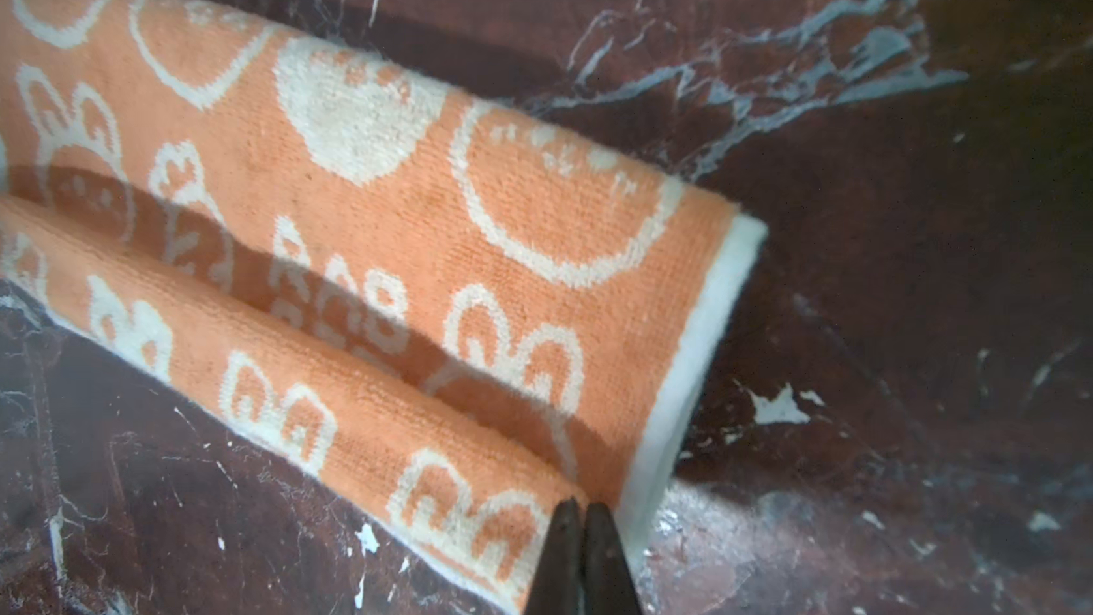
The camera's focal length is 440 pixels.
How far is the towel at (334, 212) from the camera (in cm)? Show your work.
True span: about 10.3 cm
Edge pixels: (245, 437), (393, 64)
Span in the image = sqrt((393 - 245)^2 + (437 - 64)^2) = 401 px
Depth = focal length * true span / span in the image = 440 * 10.3 / 401 = 11.3 cm
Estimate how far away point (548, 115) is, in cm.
11.3
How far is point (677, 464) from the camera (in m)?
0.113
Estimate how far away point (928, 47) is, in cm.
8.6
